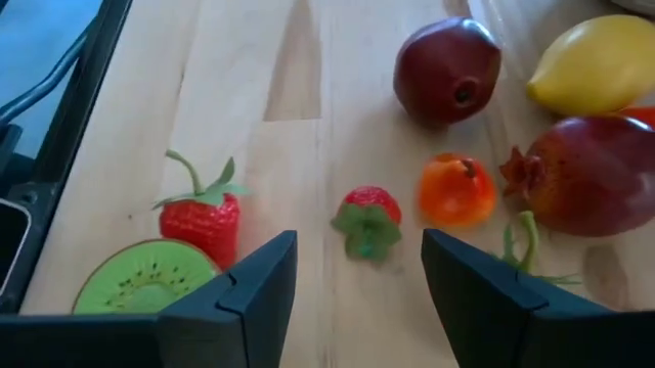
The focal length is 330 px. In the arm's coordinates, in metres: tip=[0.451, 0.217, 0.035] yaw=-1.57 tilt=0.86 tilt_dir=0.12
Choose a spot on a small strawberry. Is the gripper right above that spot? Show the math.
Small strawberry: at (365, 217)
Where the gripper would land: (369, 266)
Offset right in the image: about 0.000 m
Offset up in the image: about 0.015 m
Image right, in the arm's axes = (cos(yaw), sin(yaw)) = (cos(-1.57), sin(-1.57)) = (0.001, -1.000)
Image up, in the arm's axes = (-sin(yaw), cos(yaw)) = (1.000, 0.001)
Move = offset right * image right + offset up * image up = 0.000 * (0.001, -1.000) + 0.015 * (1.000, 0.001) = (0.015, 0.000) m
Goal = tip + move = (0.451, 0.217) + (0.015, 0.000) = (0.466, 0.217) m
Length of the move = sqrt(0.015^2 + 0.000^2) = 0.015 m
Lined up (within 0.02 m)? 0.015 < 0.02, so yes
